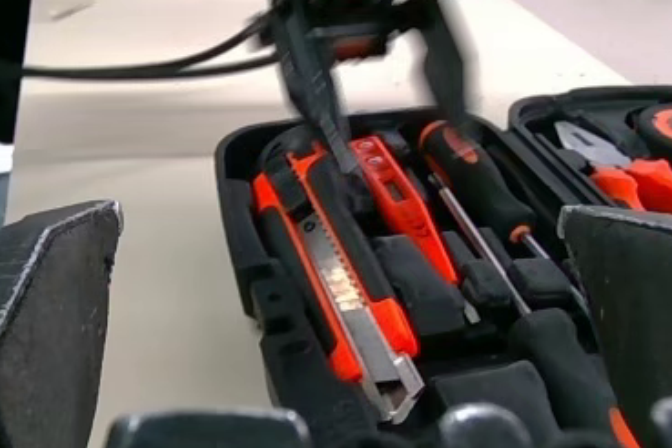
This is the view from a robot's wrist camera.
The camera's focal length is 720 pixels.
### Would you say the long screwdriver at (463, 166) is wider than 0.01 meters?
Yes

